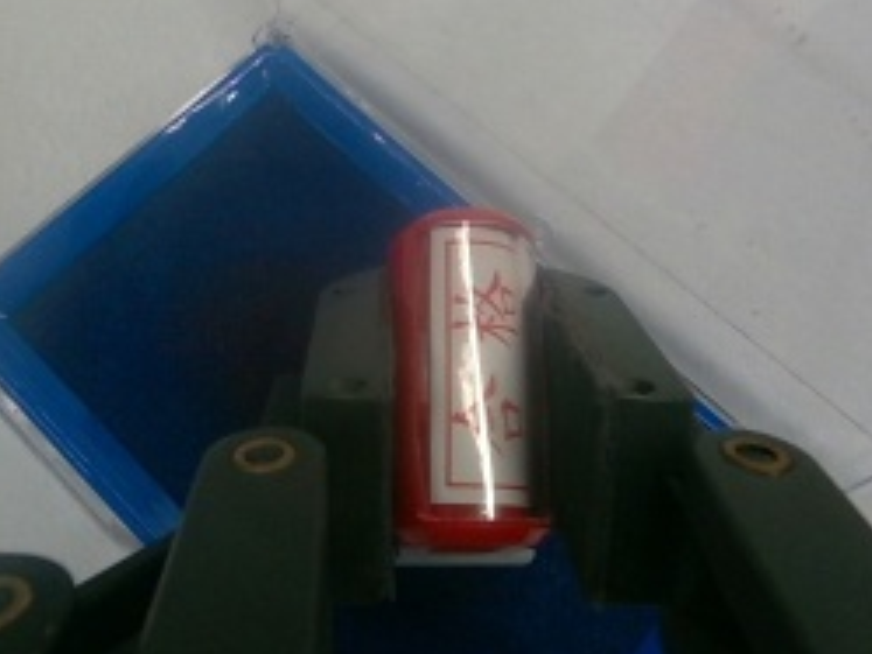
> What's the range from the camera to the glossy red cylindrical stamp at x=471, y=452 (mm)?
88 millimetres
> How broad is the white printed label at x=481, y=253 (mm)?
12 millimetres
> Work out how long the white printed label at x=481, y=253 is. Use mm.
34 millimetres
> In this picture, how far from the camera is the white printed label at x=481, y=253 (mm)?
97 millimetres
